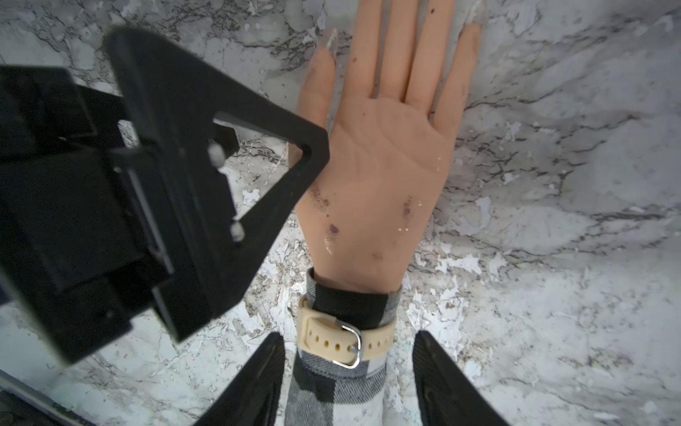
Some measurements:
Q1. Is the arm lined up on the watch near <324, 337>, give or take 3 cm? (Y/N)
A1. Y.

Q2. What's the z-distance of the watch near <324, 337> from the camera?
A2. About 11.8 cm.

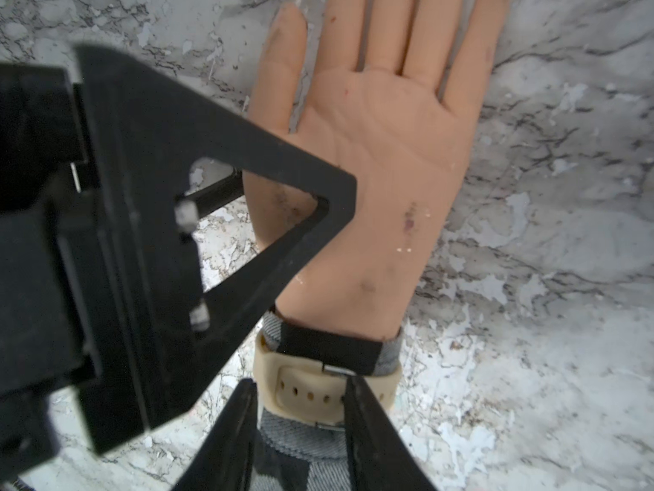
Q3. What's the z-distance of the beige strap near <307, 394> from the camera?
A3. About 10.0 cm.

